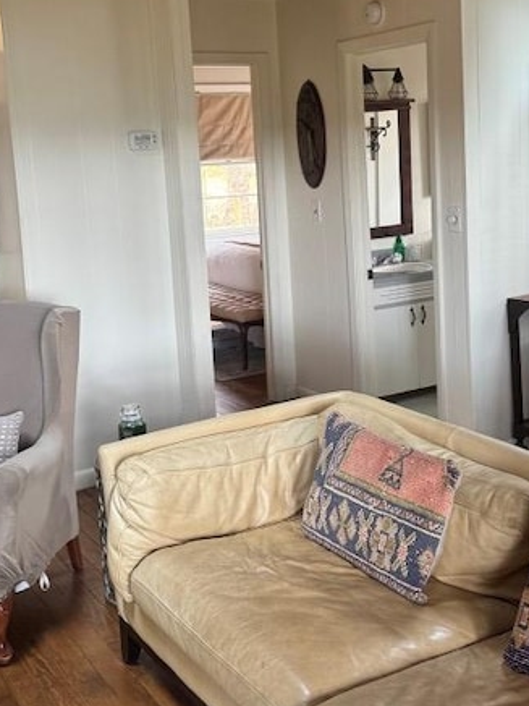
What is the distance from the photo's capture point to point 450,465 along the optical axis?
244cm

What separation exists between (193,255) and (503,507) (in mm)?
2500

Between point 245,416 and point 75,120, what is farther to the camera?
point 75,120

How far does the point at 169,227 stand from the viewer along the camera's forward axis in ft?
15.0

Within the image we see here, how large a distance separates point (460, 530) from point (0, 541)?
1392 mm

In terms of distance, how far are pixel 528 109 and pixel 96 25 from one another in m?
1.99

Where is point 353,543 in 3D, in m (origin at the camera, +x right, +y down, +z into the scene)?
(0.23, 0.49, 2.61)

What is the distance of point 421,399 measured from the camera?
5.64m

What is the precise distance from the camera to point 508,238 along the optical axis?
4412 millimetres

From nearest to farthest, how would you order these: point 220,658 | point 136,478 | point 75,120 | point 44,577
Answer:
point 220,658
point 136,478
point 44,577
point 75,120

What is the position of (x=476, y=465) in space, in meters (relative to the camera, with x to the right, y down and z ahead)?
(0.54, 0.29, 2.52)

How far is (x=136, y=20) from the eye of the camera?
4343 millimetres

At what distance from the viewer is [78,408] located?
4488 millimetres

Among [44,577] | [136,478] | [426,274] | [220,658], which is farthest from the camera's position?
[426,274]

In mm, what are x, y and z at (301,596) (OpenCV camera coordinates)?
(92, 584, 2437)

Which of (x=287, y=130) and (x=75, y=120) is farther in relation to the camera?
(x=287, y=130)

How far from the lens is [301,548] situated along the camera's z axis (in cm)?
274

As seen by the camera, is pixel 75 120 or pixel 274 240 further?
pixel 274 240

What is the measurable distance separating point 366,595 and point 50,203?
2.50 m

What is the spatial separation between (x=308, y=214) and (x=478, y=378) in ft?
5.02

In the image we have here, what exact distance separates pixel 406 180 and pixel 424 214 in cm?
25

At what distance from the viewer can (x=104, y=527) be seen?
9.68ft

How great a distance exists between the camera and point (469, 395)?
176 inches
